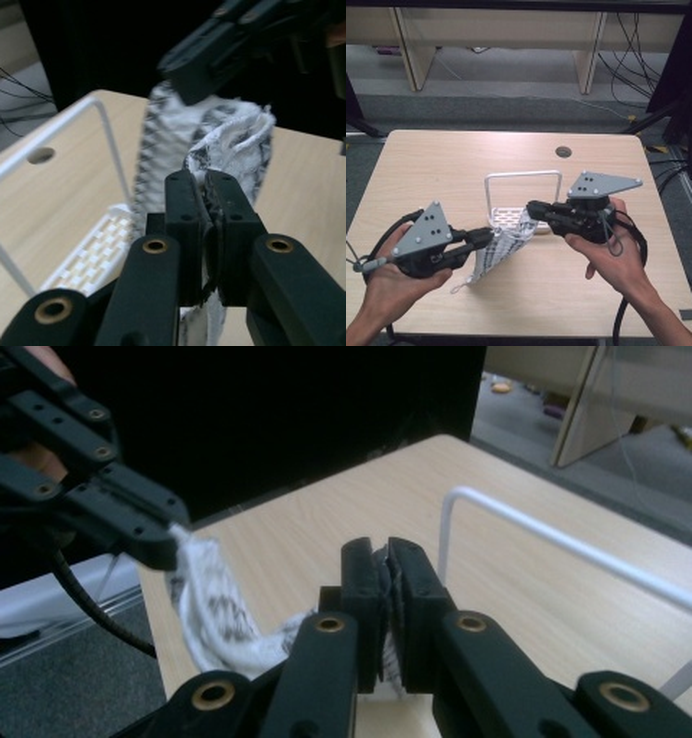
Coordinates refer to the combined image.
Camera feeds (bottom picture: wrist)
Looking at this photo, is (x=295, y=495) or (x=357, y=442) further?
(x=357, y=442)

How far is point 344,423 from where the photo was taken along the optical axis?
1.36m

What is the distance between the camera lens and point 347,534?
1.648 feet

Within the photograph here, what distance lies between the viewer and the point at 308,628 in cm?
6.8

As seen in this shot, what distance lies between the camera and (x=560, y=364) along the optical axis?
1.50 metres

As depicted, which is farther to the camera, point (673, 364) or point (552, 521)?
point (673, 364)

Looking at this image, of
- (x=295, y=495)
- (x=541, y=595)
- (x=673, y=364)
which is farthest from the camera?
(x=673, y=364)

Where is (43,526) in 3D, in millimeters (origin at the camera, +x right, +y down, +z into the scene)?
(-111, -6, 130)

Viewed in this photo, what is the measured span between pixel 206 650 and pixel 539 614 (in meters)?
0.37

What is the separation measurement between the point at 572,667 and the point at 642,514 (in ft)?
4.62

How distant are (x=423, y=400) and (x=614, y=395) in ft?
2.40

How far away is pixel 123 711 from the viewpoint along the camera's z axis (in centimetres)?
97.1

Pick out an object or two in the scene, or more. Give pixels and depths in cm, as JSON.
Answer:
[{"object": "fabric", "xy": [214, 608], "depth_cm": 13.0}]

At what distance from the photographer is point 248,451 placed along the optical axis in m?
1.20

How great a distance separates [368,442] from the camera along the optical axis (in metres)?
1.49

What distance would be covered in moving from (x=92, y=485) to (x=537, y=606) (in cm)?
41.0

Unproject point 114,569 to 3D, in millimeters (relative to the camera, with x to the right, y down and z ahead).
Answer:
(-861, 102, 1318)

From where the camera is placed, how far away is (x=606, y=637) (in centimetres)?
35.4
